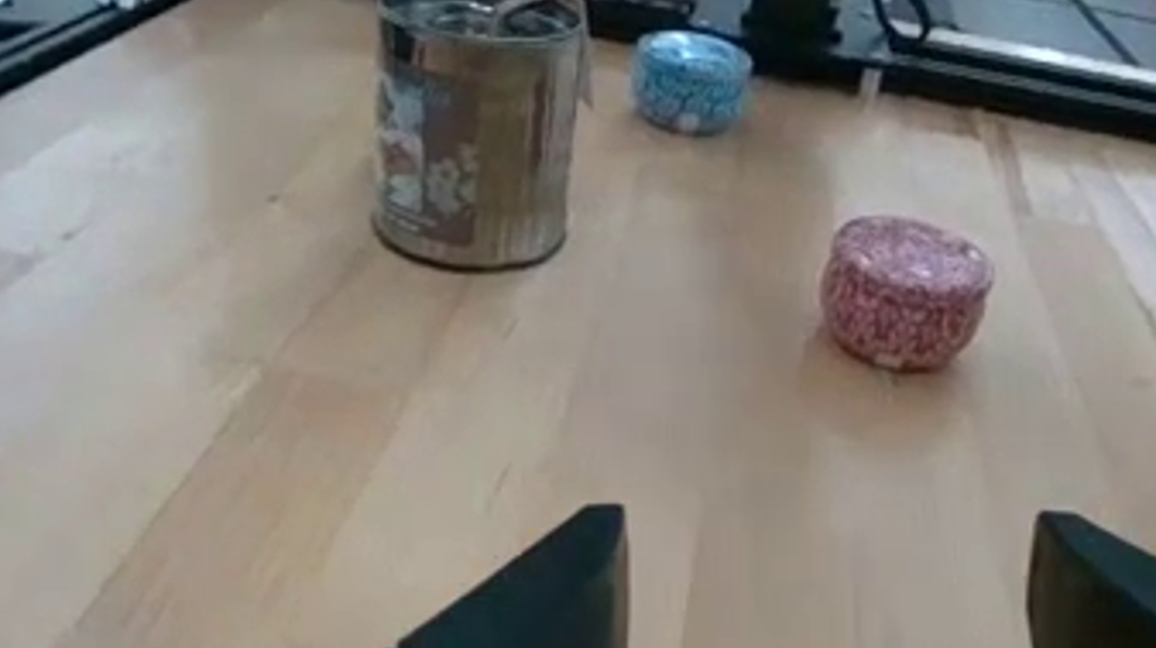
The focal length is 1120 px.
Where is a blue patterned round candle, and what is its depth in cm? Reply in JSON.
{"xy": [691, 66], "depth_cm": 57.0}
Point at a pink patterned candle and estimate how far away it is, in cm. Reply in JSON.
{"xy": [903, 286], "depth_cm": 40.2}
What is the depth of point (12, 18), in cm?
238.5
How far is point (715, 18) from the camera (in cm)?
70.6
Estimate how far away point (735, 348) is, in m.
0.417
